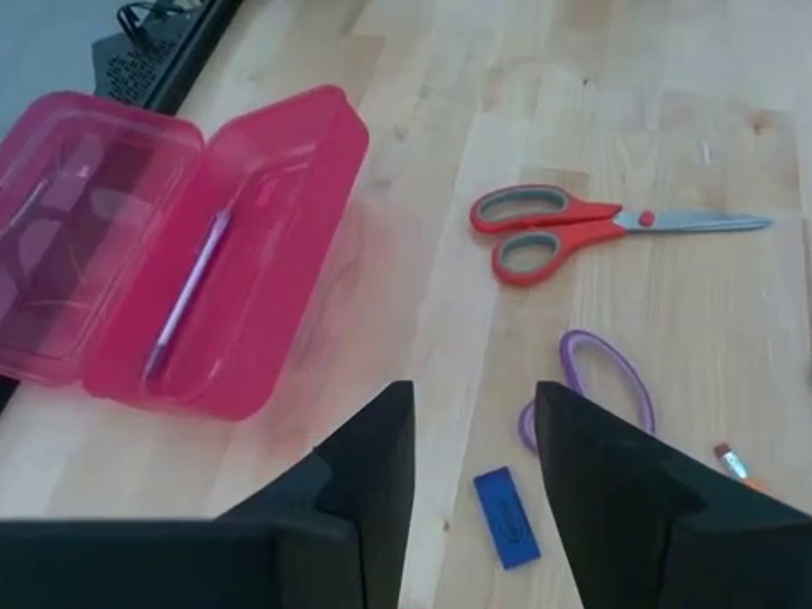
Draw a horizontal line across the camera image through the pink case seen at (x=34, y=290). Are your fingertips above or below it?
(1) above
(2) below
2
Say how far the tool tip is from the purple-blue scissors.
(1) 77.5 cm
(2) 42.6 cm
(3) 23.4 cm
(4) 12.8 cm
3
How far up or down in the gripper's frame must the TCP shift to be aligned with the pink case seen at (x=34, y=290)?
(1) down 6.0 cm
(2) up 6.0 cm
1
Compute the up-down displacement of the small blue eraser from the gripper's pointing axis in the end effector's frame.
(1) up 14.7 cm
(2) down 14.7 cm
2
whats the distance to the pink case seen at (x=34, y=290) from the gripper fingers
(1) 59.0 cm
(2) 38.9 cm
2
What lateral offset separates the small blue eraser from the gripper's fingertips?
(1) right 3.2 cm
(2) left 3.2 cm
1
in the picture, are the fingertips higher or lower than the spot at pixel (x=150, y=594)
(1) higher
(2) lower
1
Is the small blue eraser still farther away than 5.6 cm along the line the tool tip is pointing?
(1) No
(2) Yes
2
